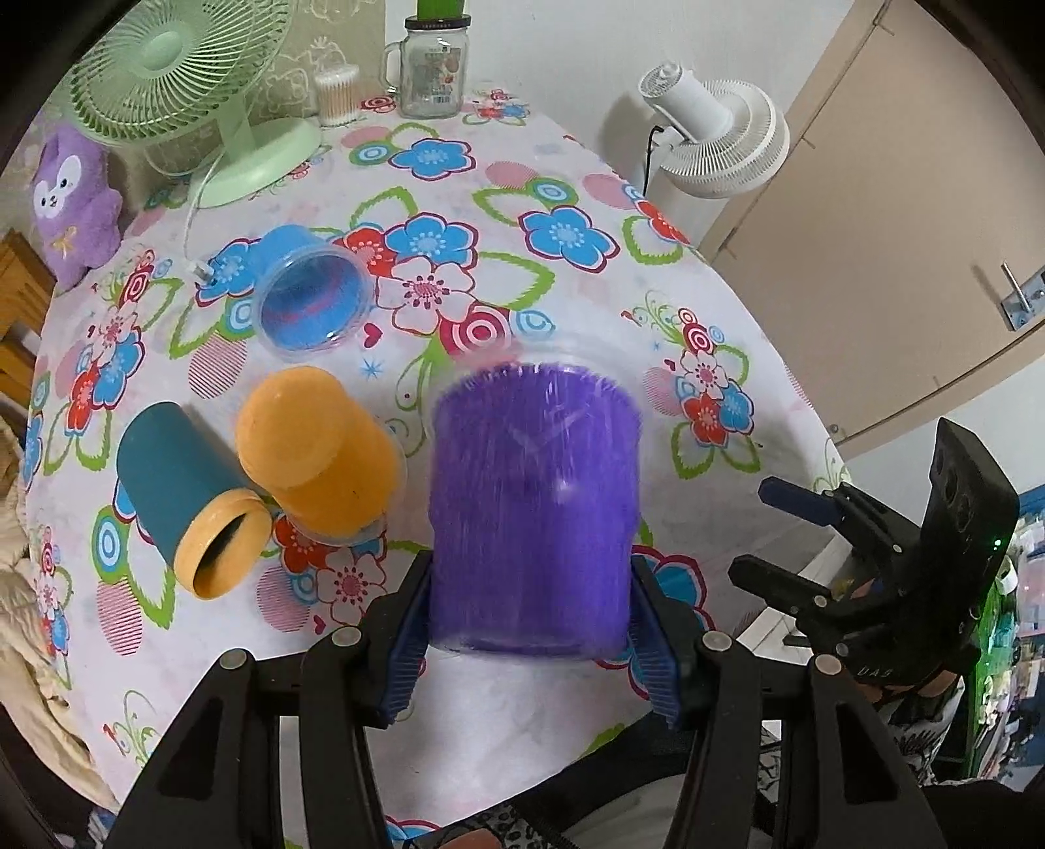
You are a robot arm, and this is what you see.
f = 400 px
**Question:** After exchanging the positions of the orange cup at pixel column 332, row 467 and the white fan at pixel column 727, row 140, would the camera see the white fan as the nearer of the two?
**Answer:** Yes.

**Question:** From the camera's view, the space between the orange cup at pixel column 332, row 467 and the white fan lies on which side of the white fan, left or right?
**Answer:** Left.

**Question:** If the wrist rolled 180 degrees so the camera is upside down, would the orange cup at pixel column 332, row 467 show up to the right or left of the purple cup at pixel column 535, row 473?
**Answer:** Right.

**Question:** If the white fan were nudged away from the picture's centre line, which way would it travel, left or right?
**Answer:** Right.

